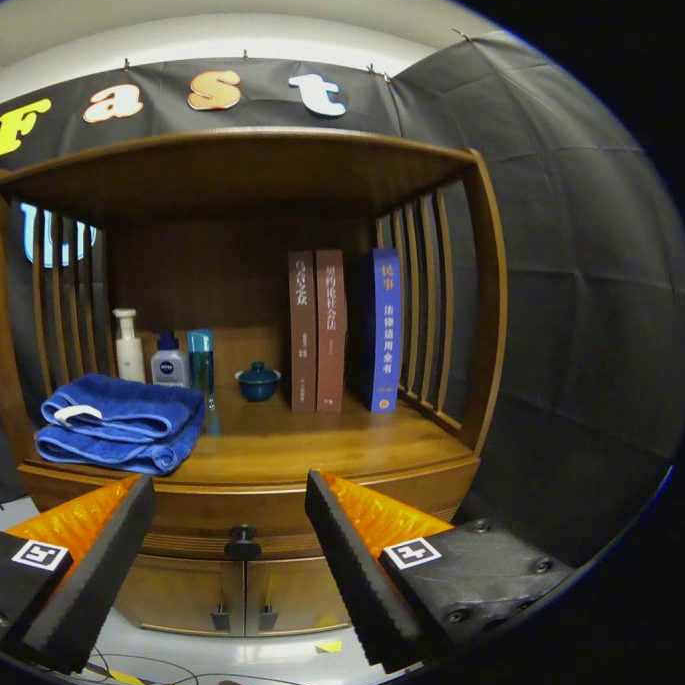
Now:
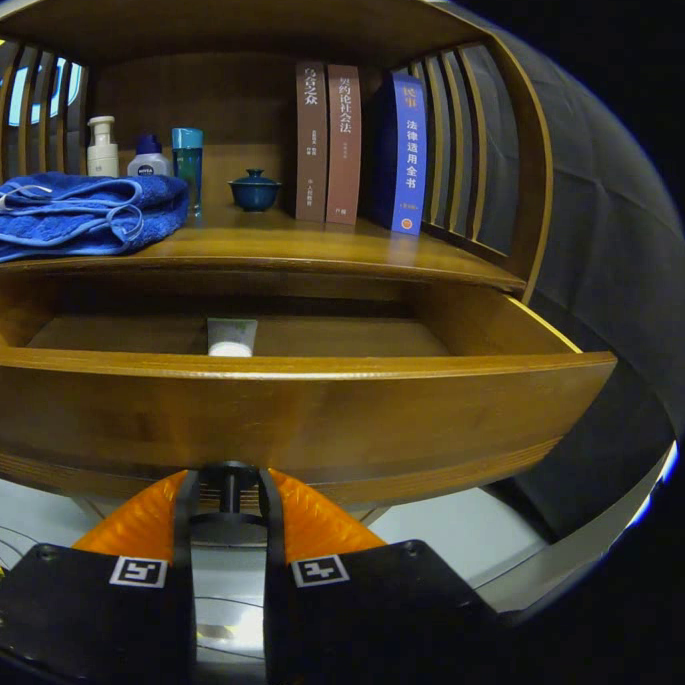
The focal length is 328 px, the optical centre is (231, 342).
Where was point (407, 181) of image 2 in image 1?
[384, 367]
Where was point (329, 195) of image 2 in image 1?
[318, 390]
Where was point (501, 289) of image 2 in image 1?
[452, 464]
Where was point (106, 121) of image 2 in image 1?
[130, 316]
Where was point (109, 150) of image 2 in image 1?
[134, 346]
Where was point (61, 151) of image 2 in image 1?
[91, 337]
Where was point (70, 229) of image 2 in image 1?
[122, 455]
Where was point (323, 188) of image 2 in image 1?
[313, 385]
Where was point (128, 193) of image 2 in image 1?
[162, 427]
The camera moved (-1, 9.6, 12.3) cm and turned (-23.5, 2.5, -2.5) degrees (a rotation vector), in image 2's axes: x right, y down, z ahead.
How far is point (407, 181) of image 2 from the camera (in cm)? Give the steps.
Match in image 1: (384, 367)
Lens distortion: too large to triangulate
Depth ≈ 31.2 cm
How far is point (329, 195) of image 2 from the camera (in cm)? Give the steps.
Match in image 1: (318, 390)
Lens distortion: too large to triangulate
Depth ≈ 35.8 cm
